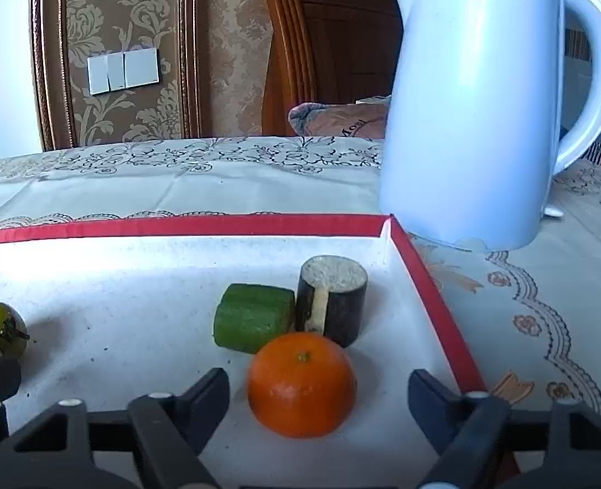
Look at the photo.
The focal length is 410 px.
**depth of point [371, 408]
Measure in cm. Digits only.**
16.9

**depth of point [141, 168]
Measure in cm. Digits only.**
46.6

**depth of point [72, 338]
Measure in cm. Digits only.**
20.5

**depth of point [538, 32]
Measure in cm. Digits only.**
23.9

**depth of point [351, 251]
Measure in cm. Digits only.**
26.3

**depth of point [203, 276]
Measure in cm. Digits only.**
25.6

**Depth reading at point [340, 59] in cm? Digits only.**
121.0

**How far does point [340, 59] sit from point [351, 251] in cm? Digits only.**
111.9

